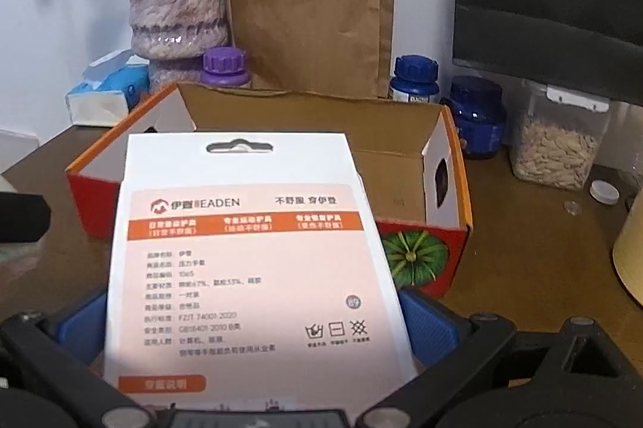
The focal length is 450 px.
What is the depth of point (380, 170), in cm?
47.3
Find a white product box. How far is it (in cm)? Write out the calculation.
Location: (252, 262)
Opposite edges: (111, 264), (392, 279)
Size in the image = √((392 − 111)² + (279 − 264)²) = 281 px
True size ≈ 8.7 cm
Depth = focal length × true size / size in the image = 450 × 8.7 / 281 = 13.9 cm
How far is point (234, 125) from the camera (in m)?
0.543
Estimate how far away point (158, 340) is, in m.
0.114
